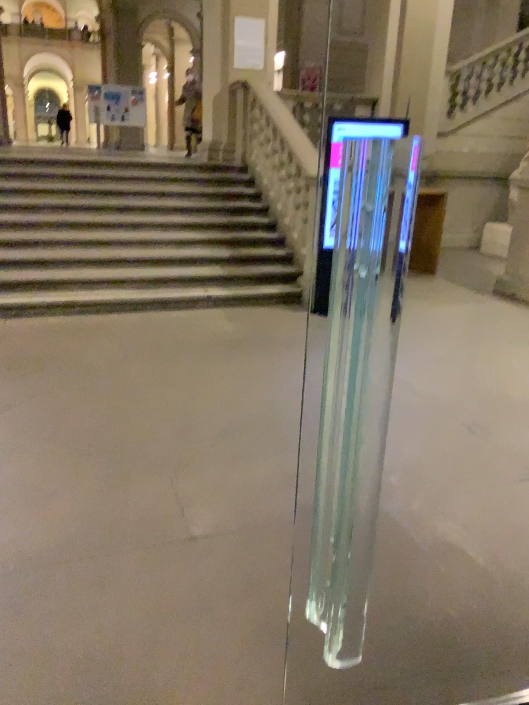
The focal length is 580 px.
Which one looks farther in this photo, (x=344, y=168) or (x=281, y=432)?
(x=281, y=432)

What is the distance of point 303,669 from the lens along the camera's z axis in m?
1.83

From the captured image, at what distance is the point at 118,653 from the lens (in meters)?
1.84

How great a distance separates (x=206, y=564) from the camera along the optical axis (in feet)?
7.42

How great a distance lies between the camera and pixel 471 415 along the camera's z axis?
148 inches

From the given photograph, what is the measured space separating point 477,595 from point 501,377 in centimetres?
254

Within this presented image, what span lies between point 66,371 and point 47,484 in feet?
5.00

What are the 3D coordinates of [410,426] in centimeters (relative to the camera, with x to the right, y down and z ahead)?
(91, 51, 362)

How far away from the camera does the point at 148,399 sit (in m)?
3.76

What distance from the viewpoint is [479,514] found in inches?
105

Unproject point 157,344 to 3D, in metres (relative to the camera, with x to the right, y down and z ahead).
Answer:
(-0.87, 0.00, 4.79)

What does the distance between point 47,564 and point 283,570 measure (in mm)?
902

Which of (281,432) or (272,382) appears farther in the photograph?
(272,382)

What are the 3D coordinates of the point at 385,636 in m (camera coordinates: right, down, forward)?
(0.41, 0.98, 1.96)

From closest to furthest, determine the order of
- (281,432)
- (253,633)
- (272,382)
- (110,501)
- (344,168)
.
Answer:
(344,168) < (253,633) < (110,501) < (281,432) < (272,382)

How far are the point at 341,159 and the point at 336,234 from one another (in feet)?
0.47

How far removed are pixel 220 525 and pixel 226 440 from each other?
0.80 m

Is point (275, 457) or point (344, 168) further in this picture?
point (275, 457)

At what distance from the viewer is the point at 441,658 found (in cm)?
188

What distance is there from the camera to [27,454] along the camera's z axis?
3.02 metres

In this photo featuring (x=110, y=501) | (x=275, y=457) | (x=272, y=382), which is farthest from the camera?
(x=272, y=382)

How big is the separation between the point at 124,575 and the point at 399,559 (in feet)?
3.55

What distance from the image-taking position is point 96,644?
6.14ft
